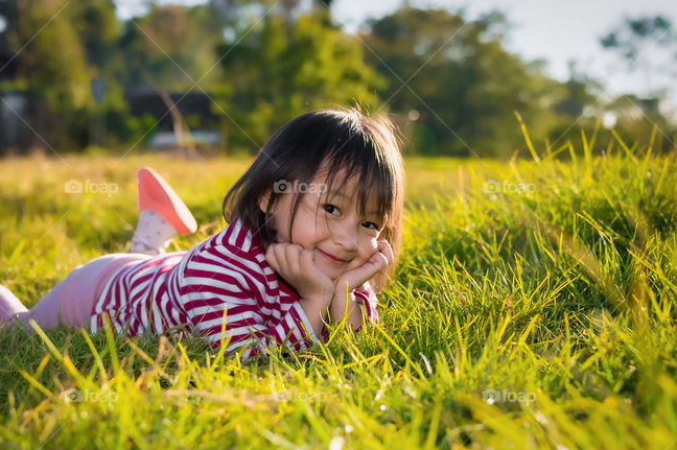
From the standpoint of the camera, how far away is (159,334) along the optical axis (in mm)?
2235

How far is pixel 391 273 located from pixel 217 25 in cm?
4487

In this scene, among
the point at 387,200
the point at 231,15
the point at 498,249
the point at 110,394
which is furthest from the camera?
the point at 231,15

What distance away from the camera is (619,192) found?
310 centimetres

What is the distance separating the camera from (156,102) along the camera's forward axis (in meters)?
25.9

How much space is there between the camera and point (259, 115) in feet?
84.5

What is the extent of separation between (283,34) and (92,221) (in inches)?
928

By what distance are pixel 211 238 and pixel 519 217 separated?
1.61 meters

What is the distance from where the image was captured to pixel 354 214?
2.44 metres

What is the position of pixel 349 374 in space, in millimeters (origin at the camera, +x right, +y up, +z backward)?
(32, -467, -1986)

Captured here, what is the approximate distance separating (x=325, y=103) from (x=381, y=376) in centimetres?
179

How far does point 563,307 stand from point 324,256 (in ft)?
3.02

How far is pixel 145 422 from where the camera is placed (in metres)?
1.44

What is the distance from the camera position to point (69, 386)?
1595 millimetres

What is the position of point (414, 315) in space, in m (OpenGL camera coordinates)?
(0.27, -0.33, -2.30)

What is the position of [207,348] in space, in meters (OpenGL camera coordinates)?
(-0.46, -0.43, -2.17)

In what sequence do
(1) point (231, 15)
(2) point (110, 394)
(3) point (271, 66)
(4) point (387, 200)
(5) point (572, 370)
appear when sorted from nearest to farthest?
(2) point (110, 394)
(5) point (572, 370)
(4) point (387, 200)
(3) point (271, 66)
(1) point (231, 15)

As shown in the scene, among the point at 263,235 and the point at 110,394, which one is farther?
the point at 263,235

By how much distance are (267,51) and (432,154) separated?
31.4 feet

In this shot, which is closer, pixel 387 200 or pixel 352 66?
pixel 387 200

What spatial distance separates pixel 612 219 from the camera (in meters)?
3.01

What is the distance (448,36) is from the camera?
3643 centimetres

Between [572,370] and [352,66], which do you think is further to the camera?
[352,66]
